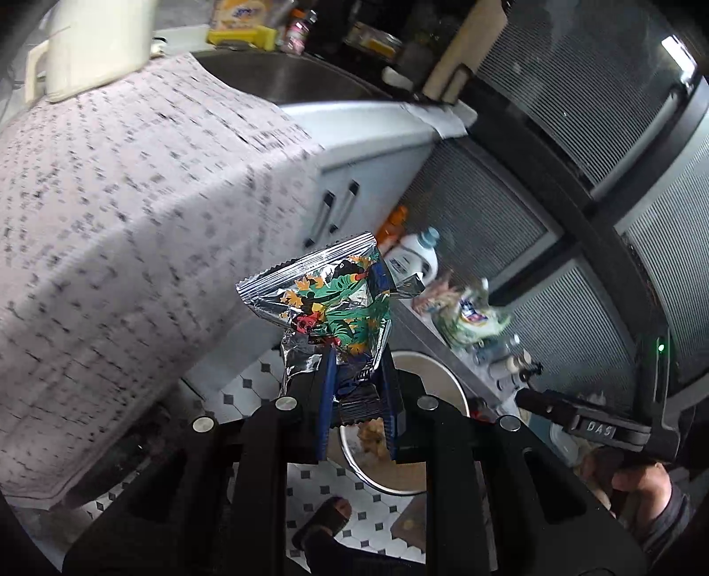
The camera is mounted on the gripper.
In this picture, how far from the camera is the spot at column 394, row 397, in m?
approx. 0.084 m

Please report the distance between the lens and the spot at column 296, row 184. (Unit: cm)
approx. 26.5 cm

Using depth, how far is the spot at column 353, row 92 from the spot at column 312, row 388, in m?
approx. 0.583 m

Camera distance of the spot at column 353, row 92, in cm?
approx. 47.1 cm

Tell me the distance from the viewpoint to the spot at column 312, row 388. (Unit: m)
approx. 0.086 m

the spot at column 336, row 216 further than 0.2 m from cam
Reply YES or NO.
YES

